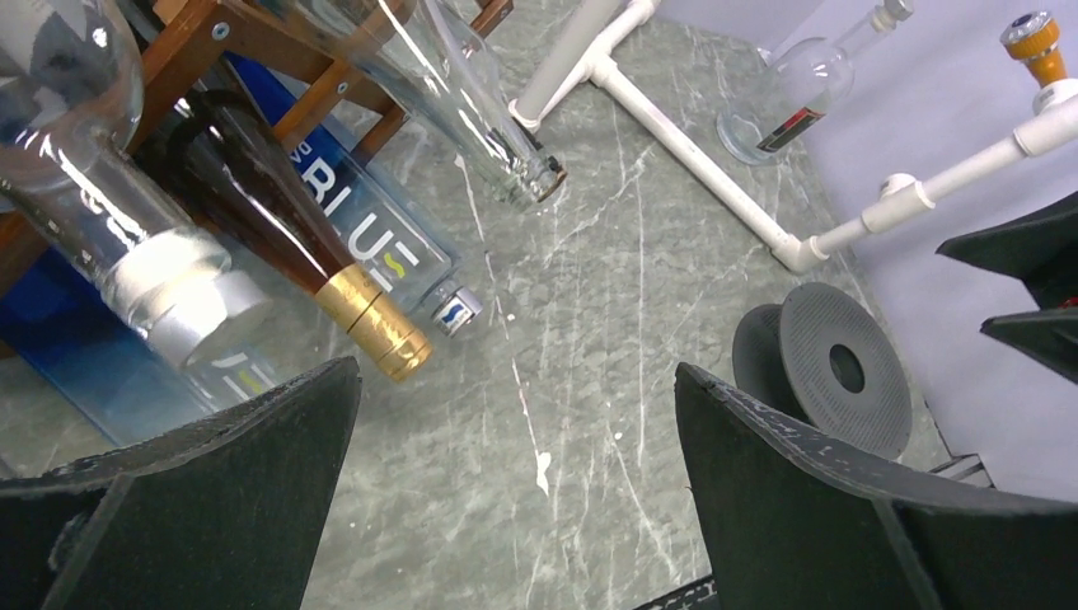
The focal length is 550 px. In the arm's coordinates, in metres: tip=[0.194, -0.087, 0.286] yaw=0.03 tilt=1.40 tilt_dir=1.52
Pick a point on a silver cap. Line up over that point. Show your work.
Silver cap: pixel (219, 311)
Spot straight below the gripper: (341, 504)
Error right in the picture ≈ -0.076 m
Error up in the picture ≈ 0.014 m
Picture right, in the arm's axes = (cos(yaw), sin(yaw)) = (cos(0.03), sin(0.03)) = (1.000, 0.030)
Picture up, in the arm's axes = (-sin(yaw), cos(yaw)) = (-0.030, 1.000)
Move = error right × picture right + error up × picture up = -0.076 × (1.000, 0.030) + 0.014 × (-0.030, 1.000) = (-0.076, 0.012) m
New position = tip + move = (0.194, -0.087) + (-0.076, 0.012) = (0.118, -0.075) m
Distance to move = √((-0.076)² + 0.012²) = 0.077 m
Lined up already (within 0.02 m)? 0.077 ≥ 0.02, so no
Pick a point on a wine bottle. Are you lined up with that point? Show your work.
Wine bottle: pixel (155, 263)
Spot straight below the gripper: (341, 504)
Error right in the picture ≈ -0.095 m
Error up in the picture ≈ 0.027 m
Picture right, in the arm's axes = (cos(yaw), sin(yaw)) = (cos(0.03), sin(0.03)) = (1.000, 0.030)
Picture up, in the arm's axes = (-sin(yaw), cos(yaw)) = (-0.030, 1.000)
Move = error right × picture right + error up × picture up = -0.095 × (1.000, 0.030) + 0.027 × (-0.030, 1.000) = (-0.096, 0.024) m
New position = tip + move = (0.194, -0.087) + (-0.096, 0.024) = (0.098, -0.063) m
Distance to move = √((-0.096)² + 0.024²) = 0.099 m
Lined up (within 0.02 m)? 0.099 ≥ 0.02, so no
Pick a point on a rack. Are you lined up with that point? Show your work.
Rack: pixel (215, 26)
Spot straight below the gripper: (341, 504)
Error right in the picture ≈ -0.109 m
Error up in the picture ≈ 0.135 m
Picture right, in the arm's axes = (cos(yaw), sin(yaw)) = (cos(0.03), sin(0.03)) = (1.000, 0.030)
Picture up, in the arm's axes = (-sin(yaw), cos(yaw)) = (-0.030, 1.000)
Move = error right × picture right + error up × picture up = -0.109 × (1.000, 0.030) + 0.135 × (-0.030, 1.000) = (-0.113, 0.132) m
New position = tip + move = (0.194, -0.087) + (-0.113, 0.132) = (0.081, 0.045) m
Distance to move = √((-0.113)² + 0.132²) = 0.174 m
Lined up (within 0.02 m)? 0.174 ≥ 0.02, so no
